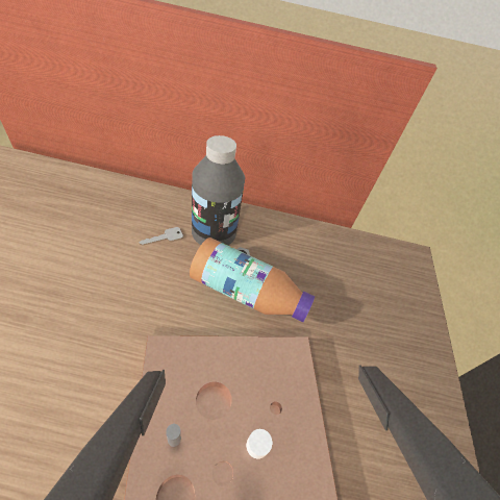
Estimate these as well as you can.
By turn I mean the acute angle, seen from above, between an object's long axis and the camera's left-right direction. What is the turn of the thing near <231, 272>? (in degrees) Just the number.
25
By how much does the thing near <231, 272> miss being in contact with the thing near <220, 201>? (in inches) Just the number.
0.5
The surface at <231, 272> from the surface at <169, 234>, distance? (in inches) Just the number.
4.7
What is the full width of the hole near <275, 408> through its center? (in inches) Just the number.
0.4
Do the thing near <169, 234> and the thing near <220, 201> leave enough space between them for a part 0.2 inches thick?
Yes
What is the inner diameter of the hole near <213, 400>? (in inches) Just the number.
1.2
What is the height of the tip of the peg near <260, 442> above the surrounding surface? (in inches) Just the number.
0.5
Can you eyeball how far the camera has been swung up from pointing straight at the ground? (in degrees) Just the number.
41
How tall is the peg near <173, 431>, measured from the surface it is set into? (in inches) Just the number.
1.1
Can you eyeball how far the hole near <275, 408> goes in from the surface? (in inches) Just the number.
0.3
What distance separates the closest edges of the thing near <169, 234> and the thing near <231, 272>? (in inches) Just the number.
1.8
